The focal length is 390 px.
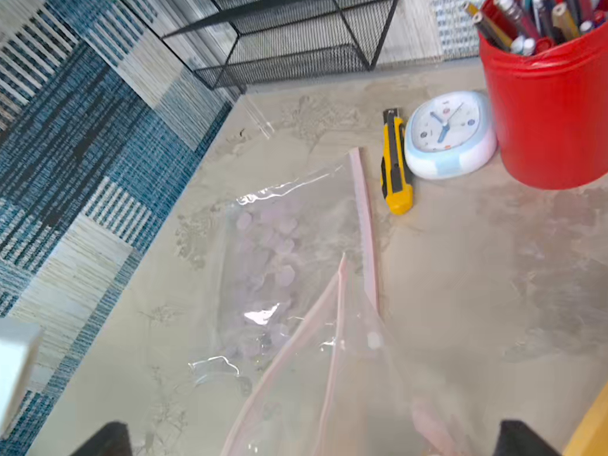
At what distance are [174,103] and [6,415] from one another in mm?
698

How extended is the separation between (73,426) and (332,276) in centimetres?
41.2

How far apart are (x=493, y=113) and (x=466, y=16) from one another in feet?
0.706

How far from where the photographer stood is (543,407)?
0.970ft

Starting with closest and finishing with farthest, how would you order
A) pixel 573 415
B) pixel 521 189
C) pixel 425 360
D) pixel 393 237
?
pixel 573 415
pixel 425 360
pixel 521 189
pixel 393 237

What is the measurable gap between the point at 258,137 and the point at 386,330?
16.43 inches

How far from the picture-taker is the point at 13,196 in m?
0.581

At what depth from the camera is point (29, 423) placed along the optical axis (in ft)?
2.078

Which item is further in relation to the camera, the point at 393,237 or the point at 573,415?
the point at 393,237

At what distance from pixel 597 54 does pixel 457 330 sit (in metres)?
0.226

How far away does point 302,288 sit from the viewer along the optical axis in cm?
46.8

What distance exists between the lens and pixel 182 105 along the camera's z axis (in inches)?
30.05

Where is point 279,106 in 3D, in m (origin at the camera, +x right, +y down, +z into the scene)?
(-0.042, -0.203, 0.705)

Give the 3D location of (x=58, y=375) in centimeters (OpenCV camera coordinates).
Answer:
(-40.3, 22.6, 65.7)

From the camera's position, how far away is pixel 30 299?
0.612 metres

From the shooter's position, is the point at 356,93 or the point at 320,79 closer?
the point at 356,93

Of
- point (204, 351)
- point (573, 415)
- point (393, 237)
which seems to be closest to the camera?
point (573, 415)

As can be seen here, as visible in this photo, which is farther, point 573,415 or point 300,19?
point 300,19

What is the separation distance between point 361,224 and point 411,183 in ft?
0.246

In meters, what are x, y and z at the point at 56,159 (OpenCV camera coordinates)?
(-0.381, -0.098, 0.616)

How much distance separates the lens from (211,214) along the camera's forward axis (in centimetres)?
63.6

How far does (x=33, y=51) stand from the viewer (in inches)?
22.76

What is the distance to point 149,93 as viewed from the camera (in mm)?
712
